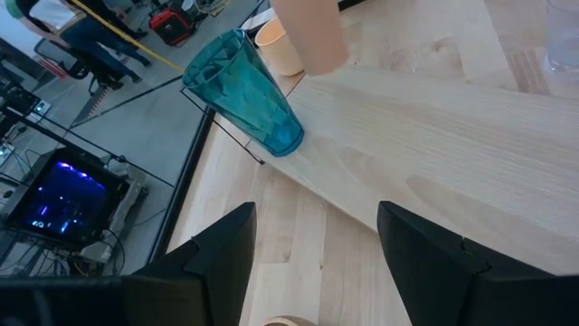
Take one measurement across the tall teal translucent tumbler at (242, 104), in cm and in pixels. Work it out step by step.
True size ≈ 16.2 cm
Edges: (207, 45), (273, 155)
Size in pixels = √((273 − 207)² + (155 − 45)²) = 128 px
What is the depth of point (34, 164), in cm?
184.9
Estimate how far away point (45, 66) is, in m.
4.20
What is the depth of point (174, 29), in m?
3.75
